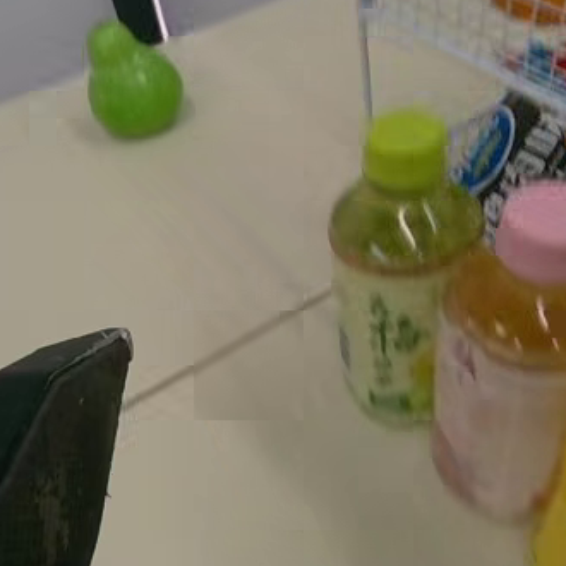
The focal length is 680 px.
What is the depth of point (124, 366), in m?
0.10
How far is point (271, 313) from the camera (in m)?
0.38
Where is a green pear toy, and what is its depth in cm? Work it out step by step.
Position in the image: (134, 81)
Edge pixels: (134, 39), (137, 138)
Apparent size = √((137 - 134)² + (138 - 39)²) = 99 px
Real size ≈ 7.5 cm
Depth = focal length · real size / apparent size = 680 · 7.5 / 99 = 51.5 cm
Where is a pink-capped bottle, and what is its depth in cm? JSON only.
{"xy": [527, 304], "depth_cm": 21.2}
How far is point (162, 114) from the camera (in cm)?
52.1
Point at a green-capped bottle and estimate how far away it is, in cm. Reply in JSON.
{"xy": [403, 222], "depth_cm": 25.1}
